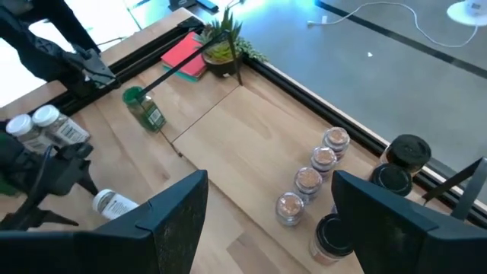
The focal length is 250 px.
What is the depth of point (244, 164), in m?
0.44
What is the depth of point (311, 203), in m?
0.39
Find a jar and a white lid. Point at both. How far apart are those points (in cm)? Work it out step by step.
Jar: pixel (142, 107), depth ≈ 49.5 cm
White lid: pixel (46, 114), depth ≈ 48.8 cm
Gap across the image ≈ 19.2 cm
Depth gap = 49.5 - 48.8 = 0.7 cm
Distance = sqrt(gap across the image^2 + depth gap^2) = sqrt(19.2^2 + 0.7^2) = 19.2 cm
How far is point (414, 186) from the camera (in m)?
0.42
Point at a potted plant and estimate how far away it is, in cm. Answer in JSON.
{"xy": [217, 55], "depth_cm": 57.4}
